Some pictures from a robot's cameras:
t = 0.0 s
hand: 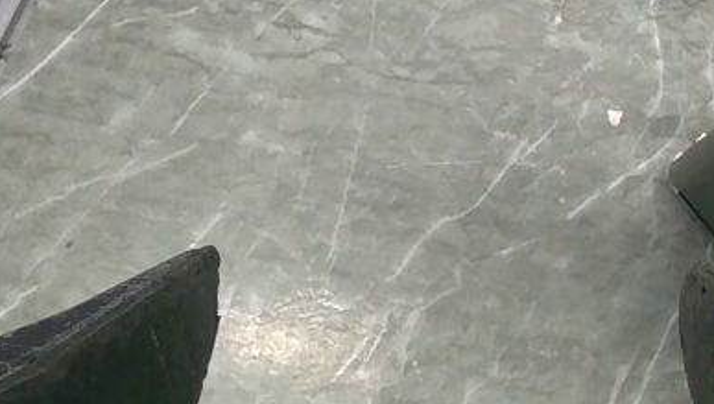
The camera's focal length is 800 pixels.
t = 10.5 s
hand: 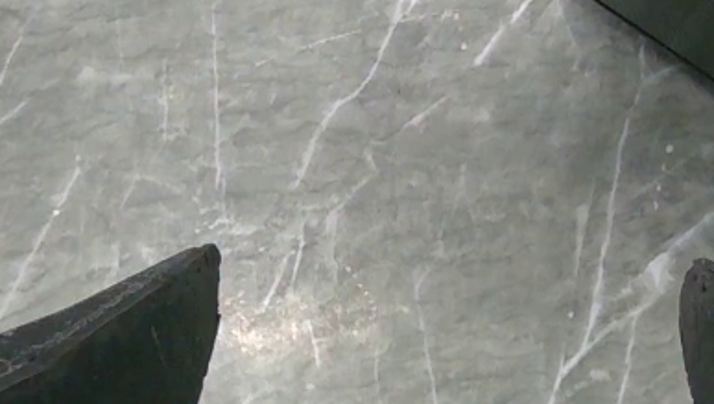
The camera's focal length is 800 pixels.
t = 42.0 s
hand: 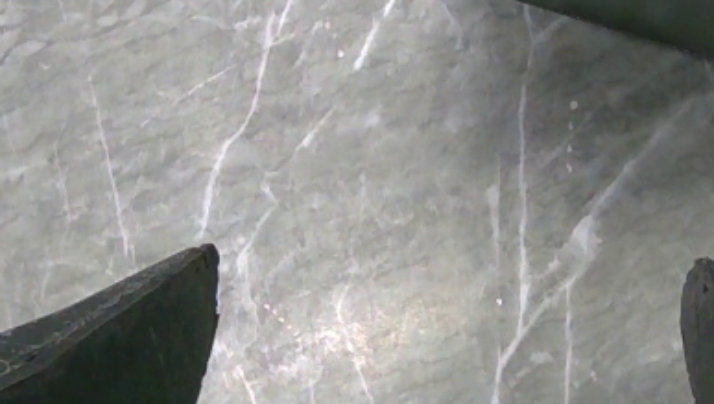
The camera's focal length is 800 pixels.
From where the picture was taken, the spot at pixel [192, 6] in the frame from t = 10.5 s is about 0.388 m away.
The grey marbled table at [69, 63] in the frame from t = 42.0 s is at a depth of 0.402 m.
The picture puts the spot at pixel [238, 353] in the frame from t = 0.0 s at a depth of 0.410 m.
